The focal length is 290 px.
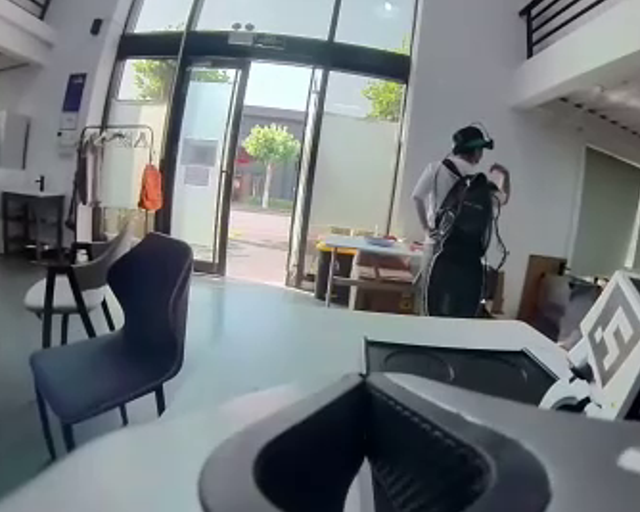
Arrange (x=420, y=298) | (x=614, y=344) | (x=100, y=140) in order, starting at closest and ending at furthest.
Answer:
(x=614, y=344), (x=420, y=298), (x=100, y=140)

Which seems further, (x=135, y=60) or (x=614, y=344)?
(x=135, y=60)

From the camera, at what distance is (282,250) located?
10.759ft

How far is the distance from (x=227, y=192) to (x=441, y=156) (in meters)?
2.351

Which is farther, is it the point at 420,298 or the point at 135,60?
the point at 135,60

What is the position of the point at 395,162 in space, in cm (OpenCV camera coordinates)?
(83.3, -105.6, 305.5)

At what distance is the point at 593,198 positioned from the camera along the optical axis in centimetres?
274.6

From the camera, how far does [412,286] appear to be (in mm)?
2173

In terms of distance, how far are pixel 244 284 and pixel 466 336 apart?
2863mm

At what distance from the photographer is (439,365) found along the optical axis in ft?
1.119

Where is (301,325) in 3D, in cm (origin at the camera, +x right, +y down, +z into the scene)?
(-3.8, 14.0, 58.5)

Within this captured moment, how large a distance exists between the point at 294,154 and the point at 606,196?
13.612 feet

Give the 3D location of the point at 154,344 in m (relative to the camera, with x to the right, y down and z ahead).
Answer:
(-0.555, 0.295, 0.911)

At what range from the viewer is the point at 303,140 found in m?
3.039

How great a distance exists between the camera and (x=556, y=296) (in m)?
2.702

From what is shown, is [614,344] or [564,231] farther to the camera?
[564,231]

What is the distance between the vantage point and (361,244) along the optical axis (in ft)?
6.902

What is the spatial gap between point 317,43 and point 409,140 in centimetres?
153.8

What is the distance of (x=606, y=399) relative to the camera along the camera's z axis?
0.413 feet

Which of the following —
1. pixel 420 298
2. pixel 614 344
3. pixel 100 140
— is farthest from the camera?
pixel 100 140

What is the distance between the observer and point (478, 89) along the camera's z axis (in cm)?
260.1

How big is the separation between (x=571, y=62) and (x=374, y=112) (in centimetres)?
204.9

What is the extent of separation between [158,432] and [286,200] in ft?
9.899
